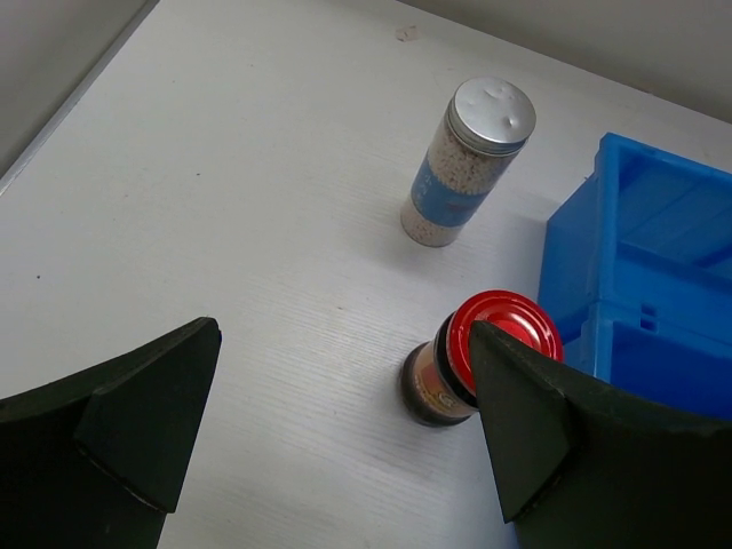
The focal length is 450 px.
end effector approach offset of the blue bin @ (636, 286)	188 mm
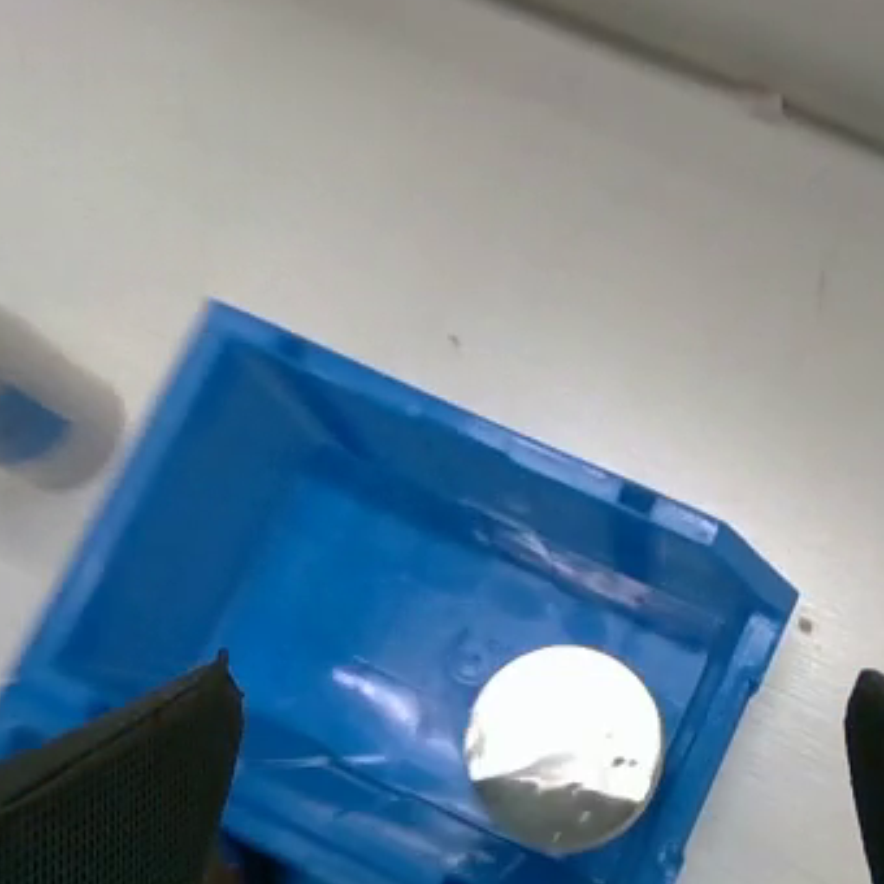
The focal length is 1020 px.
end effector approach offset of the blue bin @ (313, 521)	231 mm
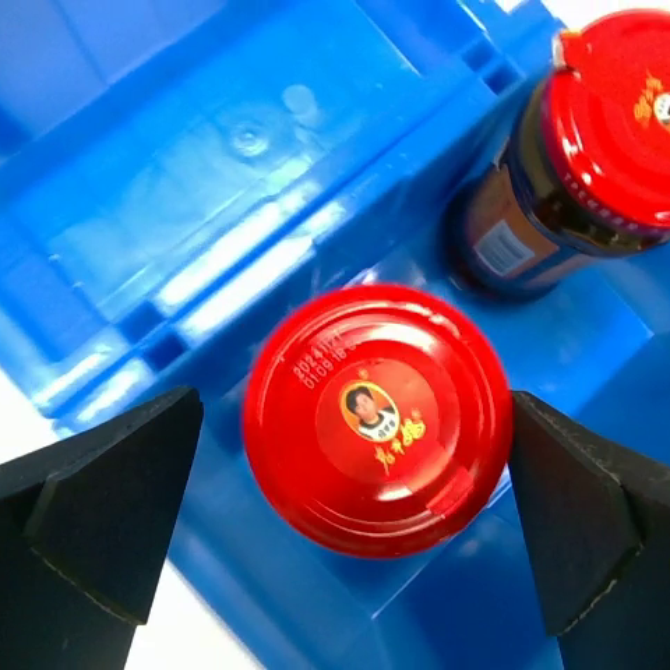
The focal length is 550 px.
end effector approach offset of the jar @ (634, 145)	53 mm
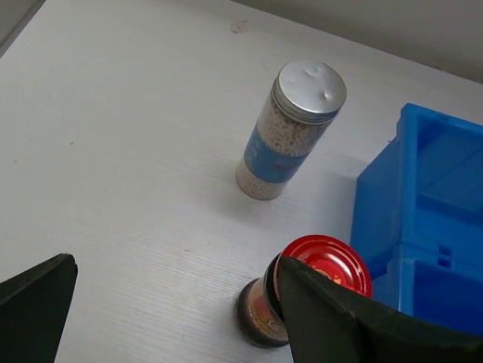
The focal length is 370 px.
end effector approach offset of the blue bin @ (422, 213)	198 mm
